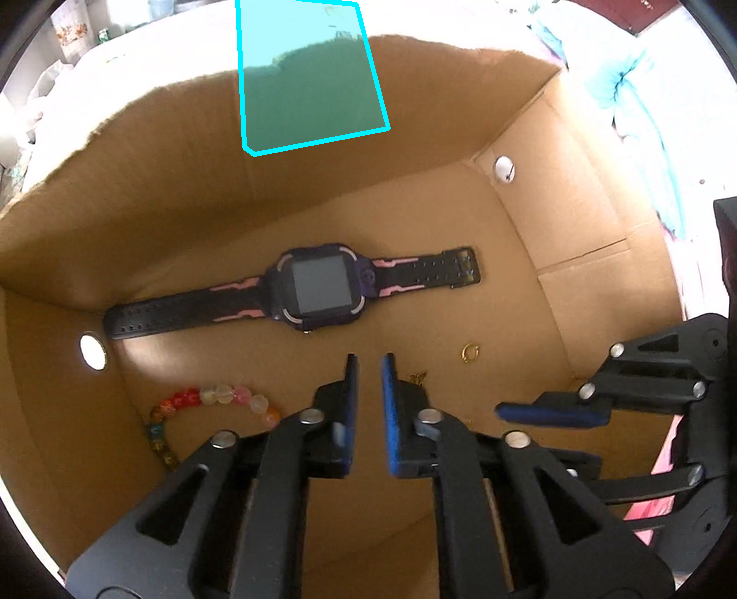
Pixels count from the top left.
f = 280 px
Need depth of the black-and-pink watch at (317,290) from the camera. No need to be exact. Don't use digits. Thirteen centimetres.
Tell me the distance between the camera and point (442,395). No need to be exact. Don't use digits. Sixteen centimetres.
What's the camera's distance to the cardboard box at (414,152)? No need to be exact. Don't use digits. Fifteen centimetres.
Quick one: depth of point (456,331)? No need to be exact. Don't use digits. Seventeen centimetres.
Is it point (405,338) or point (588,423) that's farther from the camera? Point (405,338).
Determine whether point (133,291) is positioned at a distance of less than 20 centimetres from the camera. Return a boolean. True
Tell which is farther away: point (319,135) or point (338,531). Point (338,531).
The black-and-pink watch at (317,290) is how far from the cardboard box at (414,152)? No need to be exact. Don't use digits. Ten centimetres.
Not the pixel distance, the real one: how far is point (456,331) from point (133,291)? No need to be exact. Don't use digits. Nineteen centimetres.
